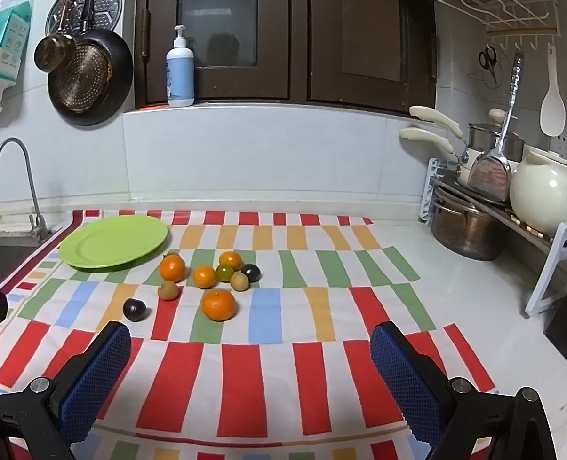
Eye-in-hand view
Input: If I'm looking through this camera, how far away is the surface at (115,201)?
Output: The camera is 59.5 centimeters from the surface at (115,201).
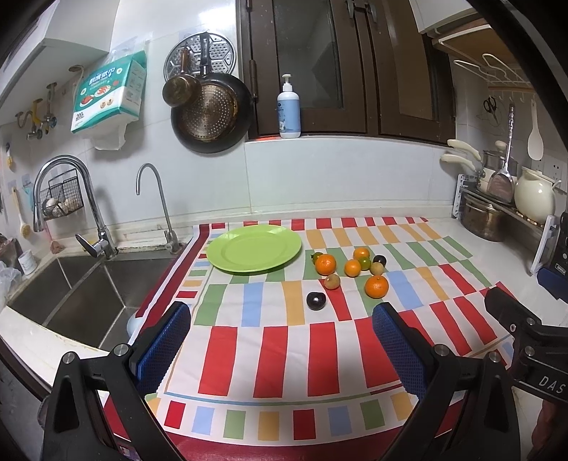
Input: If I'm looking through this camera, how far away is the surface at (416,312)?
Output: The camera is 29.2 centimeters from the surface at (416,312).
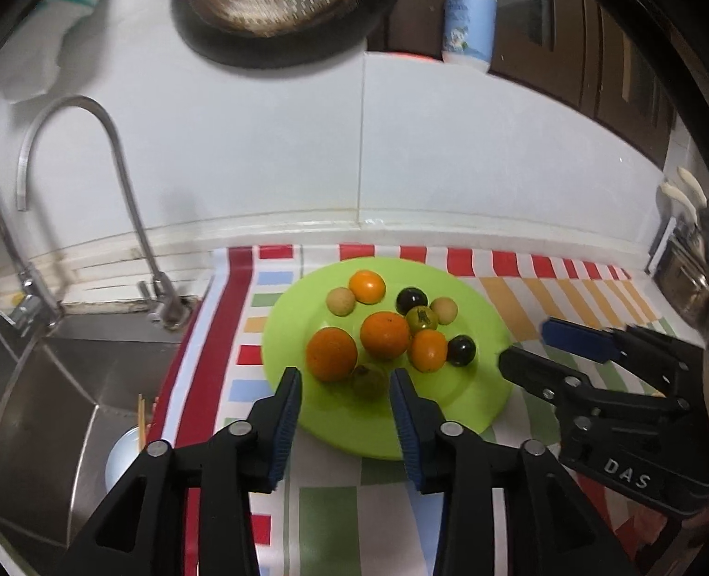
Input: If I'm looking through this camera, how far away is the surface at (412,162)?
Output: The camera is 29.8 centimeters from the surface at (412,162).
